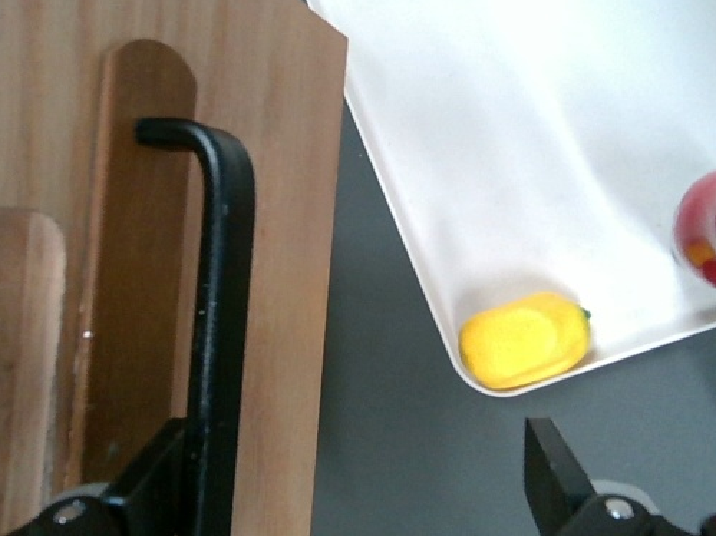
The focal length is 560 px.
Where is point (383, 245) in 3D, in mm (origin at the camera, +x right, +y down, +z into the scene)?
(19, -17, 408)

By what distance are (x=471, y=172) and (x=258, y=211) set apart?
215mm

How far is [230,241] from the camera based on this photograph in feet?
0.423

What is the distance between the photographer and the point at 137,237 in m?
0.145

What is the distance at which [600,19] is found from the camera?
1.088ft

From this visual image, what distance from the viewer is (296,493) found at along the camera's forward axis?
22.5cm

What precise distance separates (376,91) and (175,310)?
29.5cm

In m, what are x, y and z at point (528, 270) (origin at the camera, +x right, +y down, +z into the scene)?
(0.112, 0.001, 0.357)

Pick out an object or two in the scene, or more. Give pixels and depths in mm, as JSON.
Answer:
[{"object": "handle", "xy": [221, 324], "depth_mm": 128}]

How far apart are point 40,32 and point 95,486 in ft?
0.323

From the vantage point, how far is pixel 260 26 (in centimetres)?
19.3

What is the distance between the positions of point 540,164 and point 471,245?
7.1 centimetres

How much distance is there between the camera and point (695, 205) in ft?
0.833

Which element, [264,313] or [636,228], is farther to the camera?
[636,228]

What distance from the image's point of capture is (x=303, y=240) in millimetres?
223

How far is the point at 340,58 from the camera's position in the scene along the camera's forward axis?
251 mm

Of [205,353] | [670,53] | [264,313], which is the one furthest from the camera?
[670,53]

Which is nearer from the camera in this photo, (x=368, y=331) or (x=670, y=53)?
(x=670, y=53)
